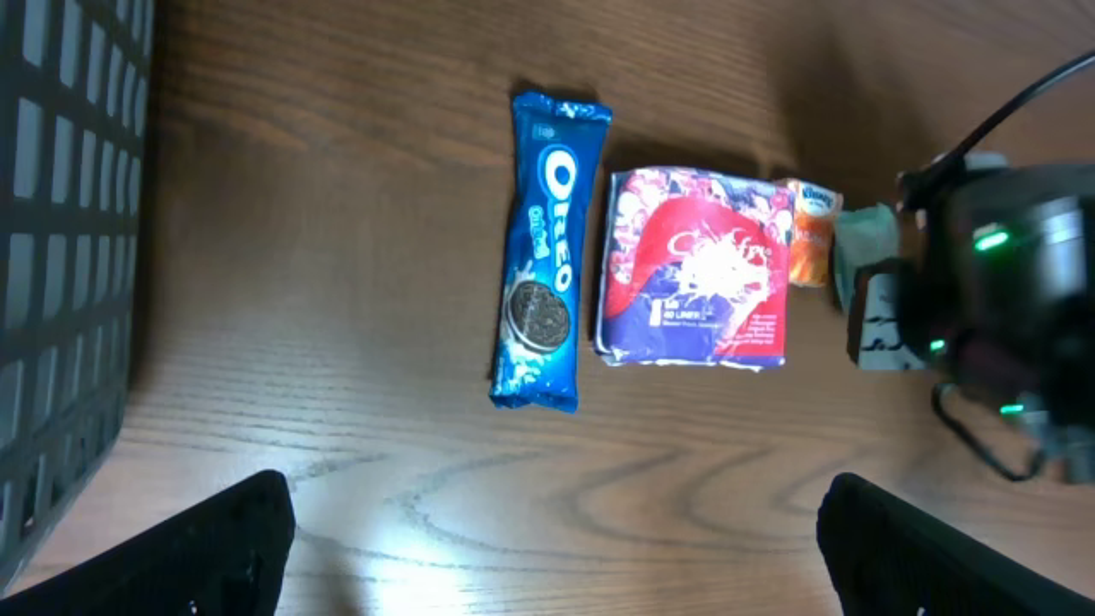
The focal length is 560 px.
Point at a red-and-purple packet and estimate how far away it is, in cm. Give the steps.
Pixel: (697, 240)
Edges: (688, 363), (701, 172)
Size in pixels = √((701 - 688)² + (363 - 172)²) = 191 px
Physical size ≈ 12.1 cm
Depth = focal length × physical size / size in pixels = 560 × 12.1 / 191 = 35.5 cm
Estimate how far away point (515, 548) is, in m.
0.389
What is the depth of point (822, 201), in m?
0.413
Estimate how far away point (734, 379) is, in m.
0.436
